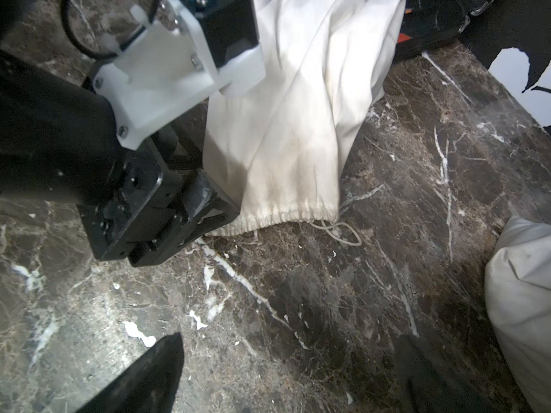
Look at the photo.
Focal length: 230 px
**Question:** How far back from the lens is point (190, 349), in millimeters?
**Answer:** 191 mm

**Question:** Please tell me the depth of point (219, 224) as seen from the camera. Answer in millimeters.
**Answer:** 198 mm

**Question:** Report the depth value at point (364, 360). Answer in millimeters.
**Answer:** 202 mm

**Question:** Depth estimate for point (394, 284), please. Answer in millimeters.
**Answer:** 228 mm

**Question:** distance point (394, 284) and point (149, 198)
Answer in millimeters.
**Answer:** 228 mm

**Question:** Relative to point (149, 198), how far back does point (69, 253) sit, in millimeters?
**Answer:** 85 mm

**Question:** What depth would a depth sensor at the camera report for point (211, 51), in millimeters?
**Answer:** 115 mm

